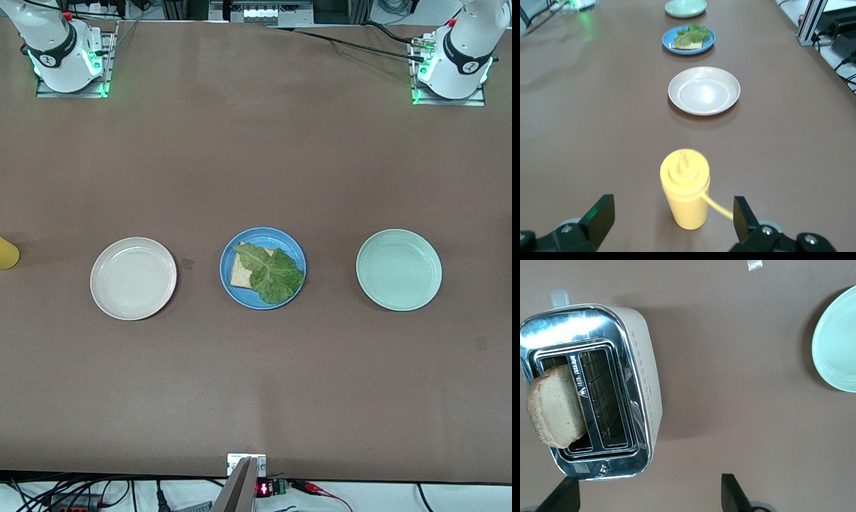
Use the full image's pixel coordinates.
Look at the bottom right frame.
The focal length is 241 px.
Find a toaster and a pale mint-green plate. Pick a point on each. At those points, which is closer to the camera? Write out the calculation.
Toaster: at (643, 380), depth ≈ 33.5 cm
Pale mint-green plate: at (841, 340), depth ≈ 44.5 cm
Compare the depths: 33.5 < 44.5
Closer to the camera: toaster
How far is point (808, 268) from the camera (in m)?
0.418
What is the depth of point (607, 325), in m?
0.289
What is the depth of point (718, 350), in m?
0.472
